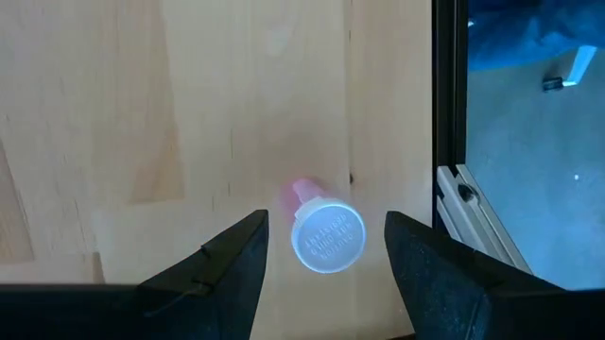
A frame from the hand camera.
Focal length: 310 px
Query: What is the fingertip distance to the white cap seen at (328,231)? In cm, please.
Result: The gap is 0.7 centimetres.
